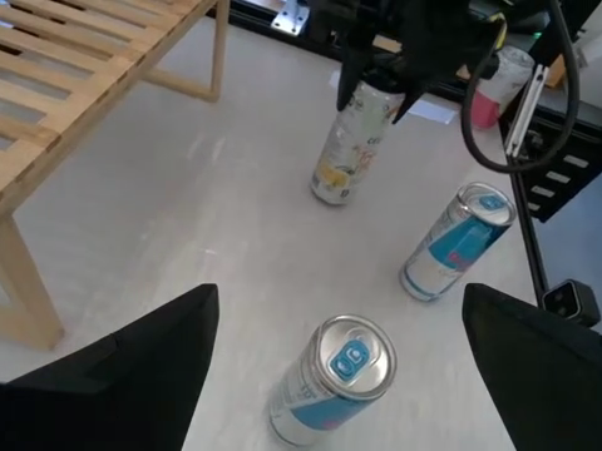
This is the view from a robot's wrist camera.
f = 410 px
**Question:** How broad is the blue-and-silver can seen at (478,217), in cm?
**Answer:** Approximately 4.8cm.

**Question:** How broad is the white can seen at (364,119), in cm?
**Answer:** Approximately 5.2cm.

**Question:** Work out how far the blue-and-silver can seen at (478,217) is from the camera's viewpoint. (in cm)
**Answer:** Around 33.9cm.

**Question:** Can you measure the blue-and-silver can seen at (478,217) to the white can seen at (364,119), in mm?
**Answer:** That's roughly 139mm.

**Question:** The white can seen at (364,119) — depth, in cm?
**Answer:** The depth is 39.0cm.

